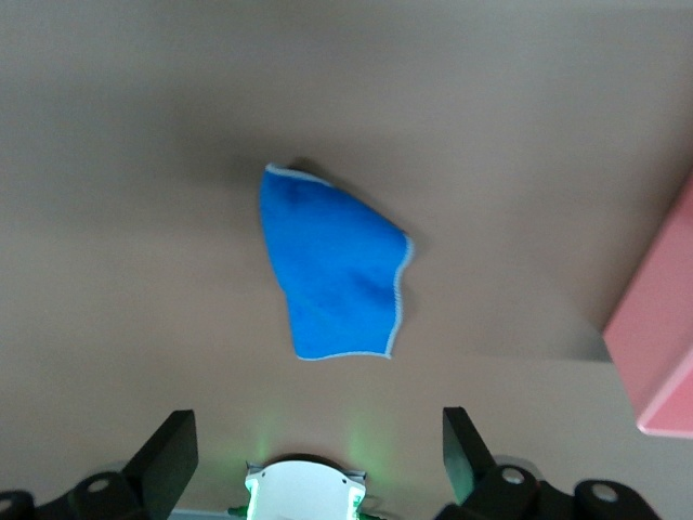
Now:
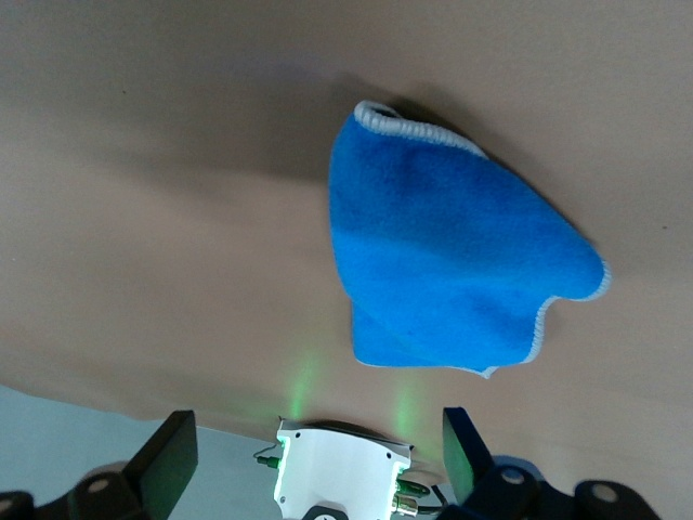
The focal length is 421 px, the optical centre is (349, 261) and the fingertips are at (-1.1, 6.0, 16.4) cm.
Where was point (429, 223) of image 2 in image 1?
[310, 218]
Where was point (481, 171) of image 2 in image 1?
[328, 191]
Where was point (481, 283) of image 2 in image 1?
[352, 262]
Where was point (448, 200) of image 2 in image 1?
[316, 205]
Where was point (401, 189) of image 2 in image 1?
[292, 200]
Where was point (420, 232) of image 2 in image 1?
[307, 224]
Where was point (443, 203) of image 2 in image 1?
[313, 206]
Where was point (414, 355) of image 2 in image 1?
[337, 342]
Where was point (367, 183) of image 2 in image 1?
[276, 200]
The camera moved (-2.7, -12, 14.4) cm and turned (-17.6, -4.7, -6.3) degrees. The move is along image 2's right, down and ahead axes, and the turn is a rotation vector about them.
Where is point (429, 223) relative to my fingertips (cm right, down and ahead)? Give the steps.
Same point in image 1: (310, 218)
Lens distortion: small
Corrected for the turn = (310, 218) rotated by (17.6, 4.7, 6.3) degrees = (356, 77)
Disparity in y = 77 - 223 = -146 px
Pixels from centre = 77 - 261 = -184 px
Depth = (focal length * move down - pixels from centre * move ahead) / disparity = (421 * (-12) - (-184) * 14.4) / (-146) = (-5052 - (-2649.6)) / (-146) = -2402.4 / (-146) = 16.5 cm
Right of the camera = (x - centre x) * depth / focal length = (429 - 349) * 16.5 / 421 = 3.1 cm
Down from the camera = (y - centre y) * depth / focal length = (223 - 261) * 16.5 / 421 = -1.5 cm
Offset = (right, down, depth) - fingertips = (3.1, -1.5, 16.5) - (-1.1, 6.0, 16.4) = (4.2, -7.5, 0.1) cm
Is that point where the fingertips would close? no
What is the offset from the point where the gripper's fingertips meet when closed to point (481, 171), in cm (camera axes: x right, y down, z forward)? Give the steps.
Same point in image 1: (328, 191)
Lens distortion: small
Corrected for the turn = (328, 191) rotated by (17.6, 4.7, 6.3) degrees = (379, 46)
Disparity in y = 46 - 171 = -125 px
Pixels from centre = 46 - 261 = -215 px
Depth = (focal length * move down - pixels from centre * move ahead) / disparity = (421 * (-12) - (-215) * 14.4) / (-125) = (-5052 - (-3096)) / (-125) = -1956 / (-125) = 15.6 cm
Right of the camera = (x - centre x) * depth / focal length = (481 - 349) * 15.6 / 421 = 4.9 cm
Down from the camera = (y - centre y) * depth / focal length = (171 - 261) * 15.6 / 421 = -3.3 cm
Offset = (right, down, depth) - fingertips = (4.9, -3.3, 15.6) - (-1.1, 6.0, 16.4) = (6.0, -9.3, -0.8) cm
Is that point where the fingertips would close? no
